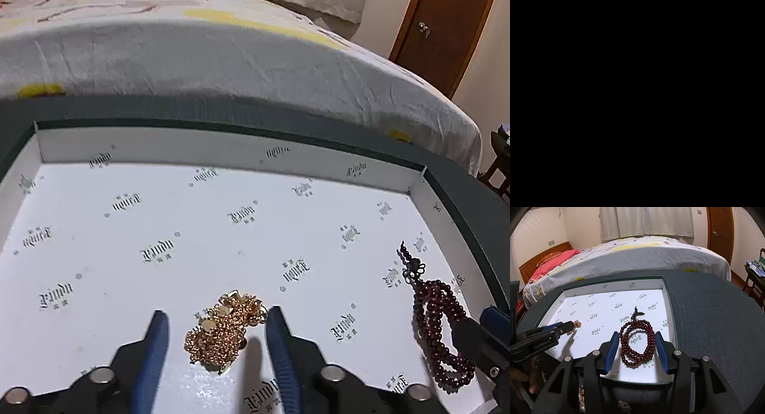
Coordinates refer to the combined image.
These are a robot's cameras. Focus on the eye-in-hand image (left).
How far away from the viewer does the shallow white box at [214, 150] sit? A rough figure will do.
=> approximately 0.21 m
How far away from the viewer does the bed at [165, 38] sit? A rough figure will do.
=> approximately 0.33 m
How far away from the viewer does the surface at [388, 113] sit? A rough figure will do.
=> approximately 0.44 m
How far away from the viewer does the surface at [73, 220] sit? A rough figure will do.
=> approximately 0.15 m
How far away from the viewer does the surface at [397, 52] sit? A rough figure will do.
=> approximately 1.74 m
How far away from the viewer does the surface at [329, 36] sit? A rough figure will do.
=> approximately 0.57 m
